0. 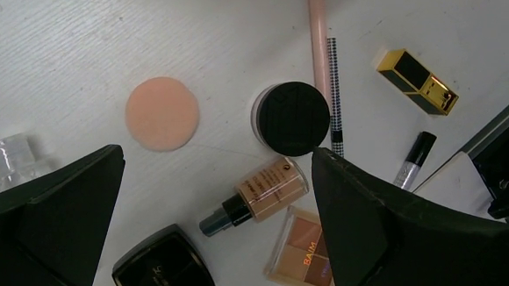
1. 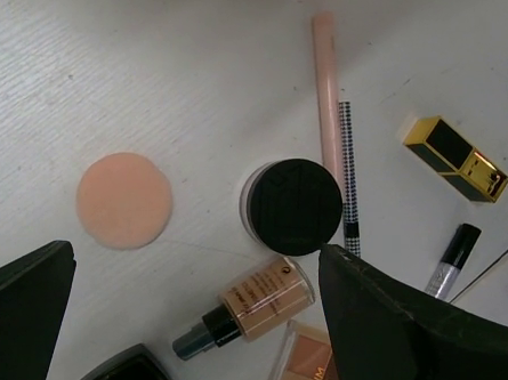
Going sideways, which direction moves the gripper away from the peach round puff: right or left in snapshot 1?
right
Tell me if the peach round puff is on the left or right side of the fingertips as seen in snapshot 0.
left
